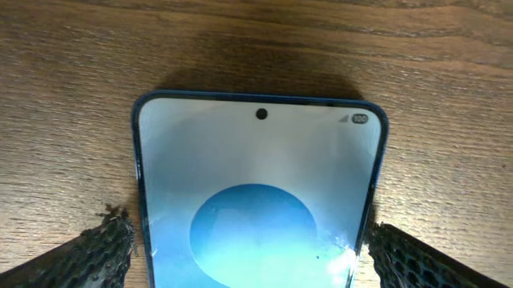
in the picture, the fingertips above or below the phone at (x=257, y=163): below
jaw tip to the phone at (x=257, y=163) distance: 3.1 cm
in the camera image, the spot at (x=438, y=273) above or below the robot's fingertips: below
